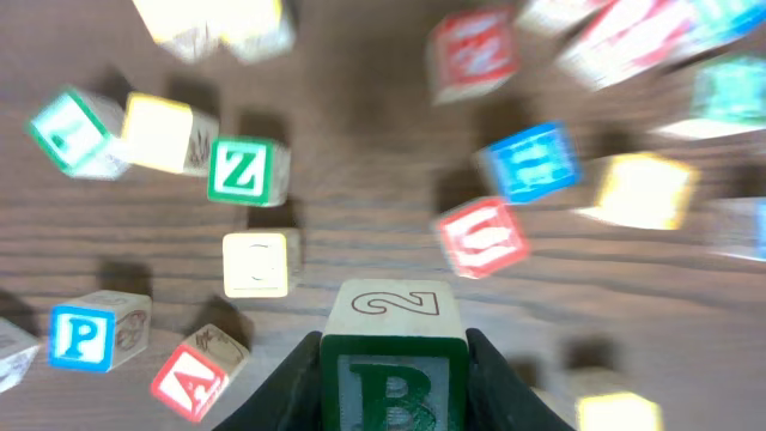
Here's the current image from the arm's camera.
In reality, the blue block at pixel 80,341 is 3.1 cm wide.
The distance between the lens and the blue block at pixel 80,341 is 18.6 cm.
